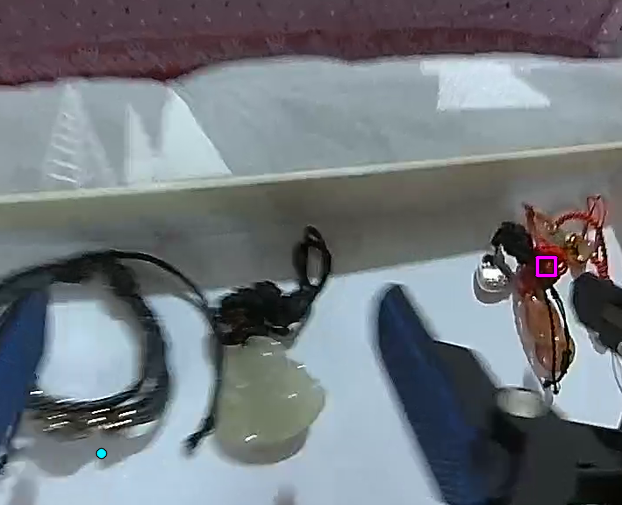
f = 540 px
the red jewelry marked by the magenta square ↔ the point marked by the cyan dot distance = 6.7 inches
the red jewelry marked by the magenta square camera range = 7.8 inches
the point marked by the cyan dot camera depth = 6.1 inches
